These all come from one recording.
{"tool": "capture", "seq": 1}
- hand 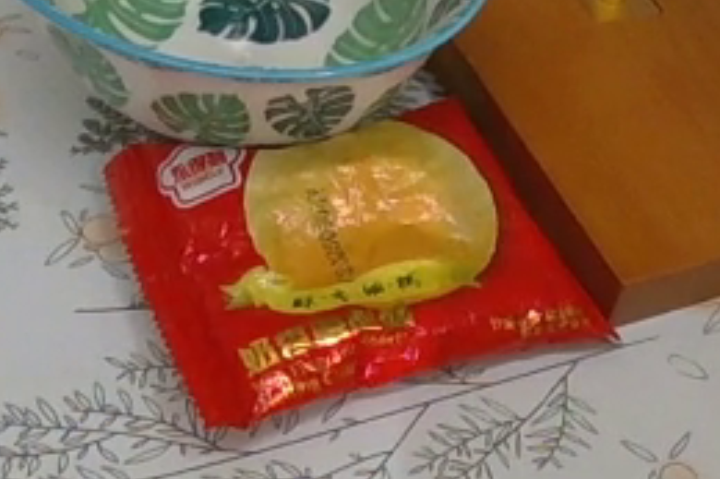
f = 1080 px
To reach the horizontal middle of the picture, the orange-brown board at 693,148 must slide left.
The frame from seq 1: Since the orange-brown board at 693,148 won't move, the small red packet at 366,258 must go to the right in the image to meet it.
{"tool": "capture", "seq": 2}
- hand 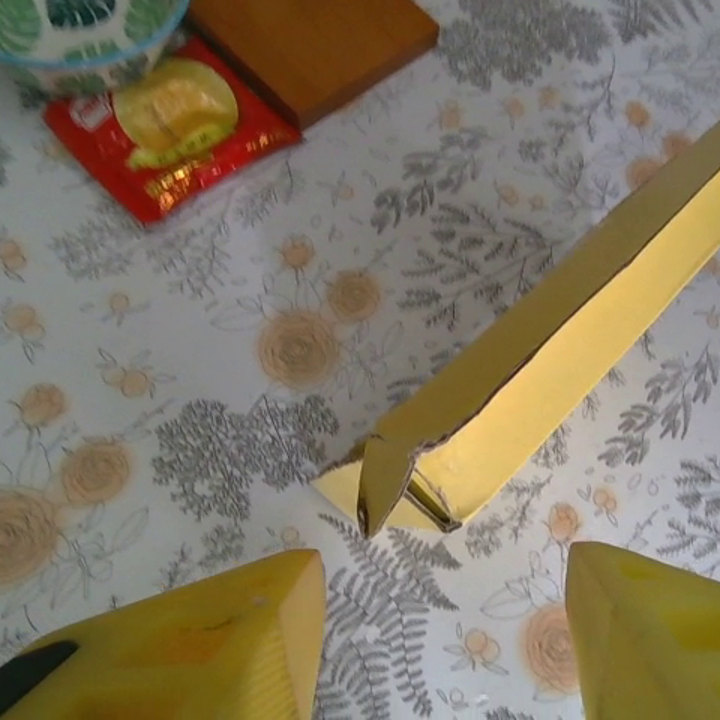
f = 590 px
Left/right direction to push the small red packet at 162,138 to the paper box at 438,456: right.
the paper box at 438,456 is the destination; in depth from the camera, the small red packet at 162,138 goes closer
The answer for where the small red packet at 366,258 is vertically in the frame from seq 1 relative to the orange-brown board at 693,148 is down.
